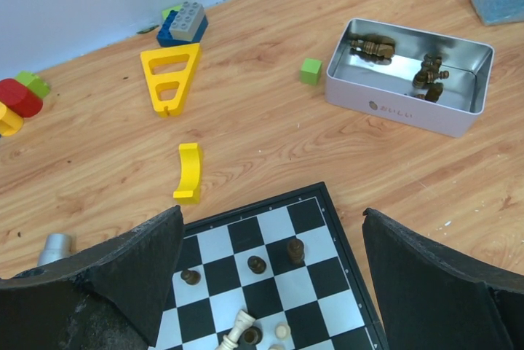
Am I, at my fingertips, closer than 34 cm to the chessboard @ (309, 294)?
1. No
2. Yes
2
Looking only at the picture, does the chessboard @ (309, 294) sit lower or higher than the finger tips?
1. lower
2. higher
1
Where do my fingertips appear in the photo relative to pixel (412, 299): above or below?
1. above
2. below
1
